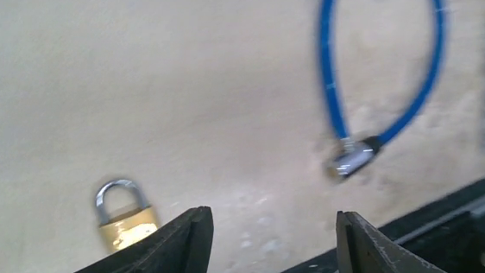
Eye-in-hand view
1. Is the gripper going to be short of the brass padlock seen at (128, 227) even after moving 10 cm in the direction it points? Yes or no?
no
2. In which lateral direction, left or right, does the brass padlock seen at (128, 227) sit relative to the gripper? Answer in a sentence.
To grasp the brass padlock seen at (128, 227), the jaws have to slide left.
